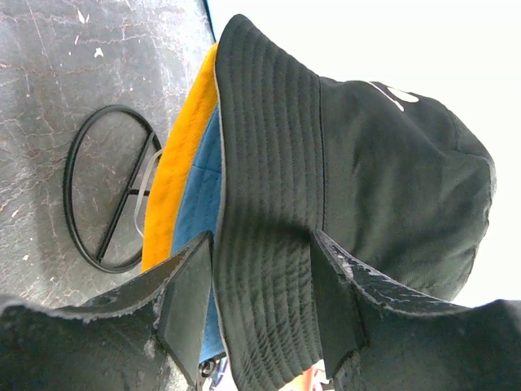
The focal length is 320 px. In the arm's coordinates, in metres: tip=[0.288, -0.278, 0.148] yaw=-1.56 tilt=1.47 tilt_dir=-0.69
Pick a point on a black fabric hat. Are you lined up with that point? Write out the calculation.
Black fabric hat: pixel (368, 163)
Spot straight below the gripper: (5, 231)
Error right in the image: about 0.017 m
Error up in the image: about 0.035 m
Image right, in the arm's axes = (cos(yaw), sin(yaw)) = (cos(-1.56), sin(-1.56)) = (0.011, -1.000)
Image up, in the arm's axes = (-sin(yaw), cos(yaw)) = (1.000, 0.011)
Move = error right * image right + error up * image up = 0.017 * (0.011, -1.000) + 0.035 * (1.000, 0.011) = (0.035, -0.017) m
New position = tip + move = (0.288, -0.278) + (0.035, -0.017) = (0.323, -0.295) m
Distance to move = sqrt(0.035^2 + (-0.017)^2) = 0.039 m
Lined up (within 0.02 m)? 0.039 >= 0.02, so no
